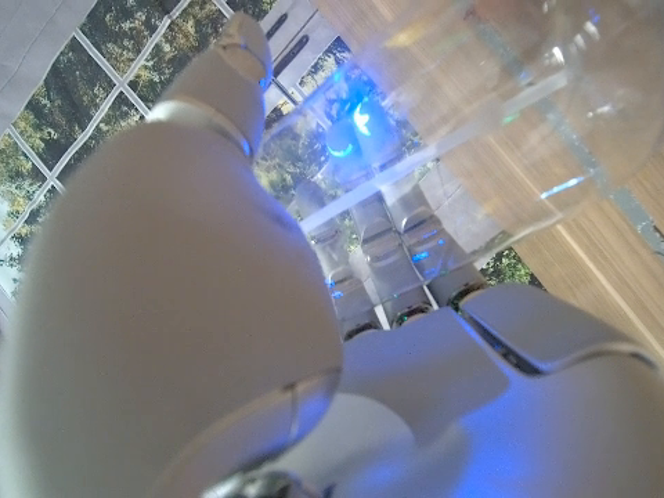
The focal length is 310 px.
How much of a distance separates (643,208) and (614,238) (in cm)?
5.0

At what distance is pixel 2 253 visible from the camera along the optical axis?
608 mm

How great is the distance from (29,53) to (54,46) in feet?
0.166

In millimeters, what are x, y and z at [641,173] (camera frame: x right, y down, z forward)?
(166, -37, 154)

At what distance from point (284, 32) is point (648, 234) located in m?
0.503

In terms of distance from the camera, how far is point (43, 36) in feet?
1.885

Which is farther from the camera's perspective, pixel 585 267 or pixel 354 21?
pixel 354 21

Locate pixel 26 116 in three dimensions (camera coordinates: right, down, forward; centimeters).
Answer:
(-52.6, -21.0, 58.9)

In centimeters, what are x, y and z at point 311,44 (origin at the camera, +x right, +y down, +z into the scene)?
(-2.8, -28.3, 47.8)

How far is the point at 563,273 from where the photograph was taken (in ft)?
1.099

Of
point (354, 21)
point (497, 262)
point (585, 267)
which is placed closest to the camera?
point (585, 267)

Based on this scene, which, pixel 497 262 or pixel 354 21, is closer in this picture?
pixel 354 21

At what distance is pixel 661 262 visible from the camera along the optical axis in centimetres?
18.5

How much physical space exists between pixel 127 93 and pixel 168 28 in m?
0.117

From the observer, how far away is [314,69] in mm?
478

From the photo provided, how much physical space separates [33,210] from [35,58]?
238 mm

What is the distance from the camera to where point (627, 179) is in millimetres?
164

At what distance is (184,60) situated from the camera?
520 mm

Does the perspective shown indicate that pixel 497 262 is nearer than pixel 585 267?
No

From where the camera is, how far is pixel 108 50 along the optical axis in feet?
1.803

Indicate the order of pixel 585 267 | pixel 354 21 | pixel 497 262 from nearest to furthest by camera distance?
pixel 585 267
pixel 354 21
pixel 497 262

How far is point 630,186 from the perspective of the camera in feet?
0.549

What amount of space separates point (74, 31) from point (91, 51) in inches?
1.79
